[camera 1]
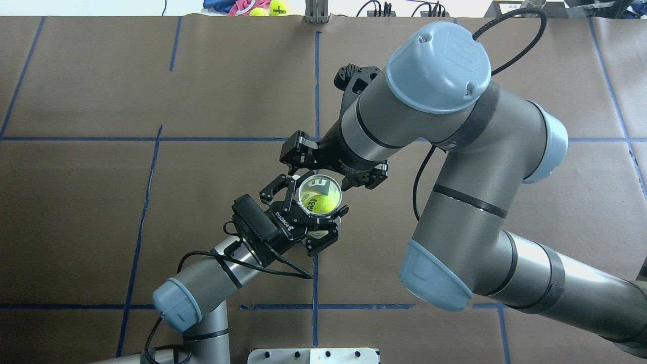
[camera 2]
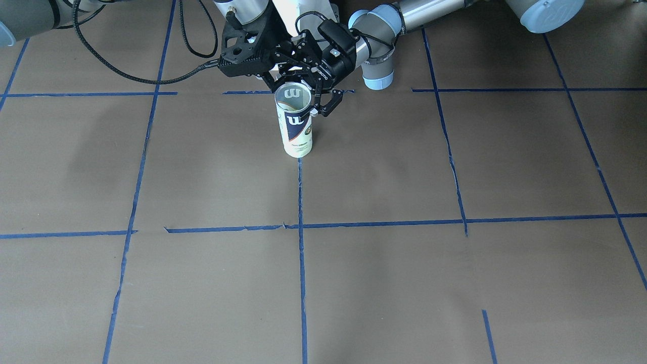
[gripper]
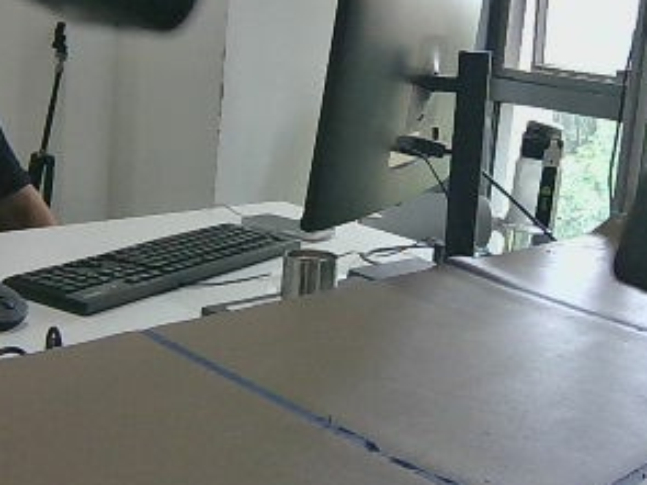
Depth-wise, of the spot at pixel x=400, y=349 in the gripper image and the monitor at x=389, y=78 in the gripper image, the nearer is the spot at pixel x=400, y=349 in the gripper image.
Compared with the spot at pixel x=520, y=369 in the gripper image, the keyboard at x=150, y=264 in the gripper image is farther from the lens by 0.515 m.
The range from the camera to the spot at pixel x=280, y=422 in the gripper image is 0.702 m.
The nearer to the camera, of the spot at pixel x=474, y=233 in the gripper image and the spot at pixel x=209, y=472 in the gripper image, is the spot at pixel x=209, y=472 in the gripper image.
